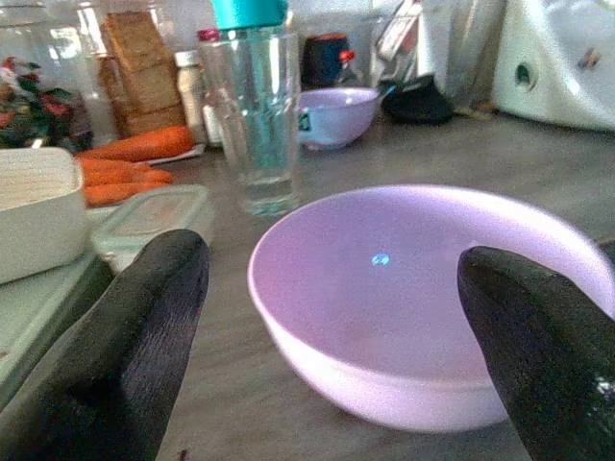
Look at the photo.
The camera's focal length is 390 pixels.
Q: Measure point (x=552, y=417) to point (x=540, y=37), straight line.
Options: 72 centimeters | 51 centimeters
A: 51 centimeters
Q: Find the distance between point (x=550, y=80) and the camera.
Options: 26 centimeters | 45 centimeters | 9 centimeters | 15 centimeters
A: 45 centimeters
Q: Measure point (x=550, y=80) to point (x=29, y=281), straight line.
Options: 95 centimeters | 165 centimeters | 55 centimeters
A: 55 centimeters
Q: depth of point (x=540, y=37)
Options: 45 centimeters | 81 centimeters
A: 45 centimeters
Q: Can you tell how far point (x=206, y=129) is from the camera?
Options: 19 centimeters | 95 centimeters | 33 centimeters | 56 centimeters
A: 56 centimeters
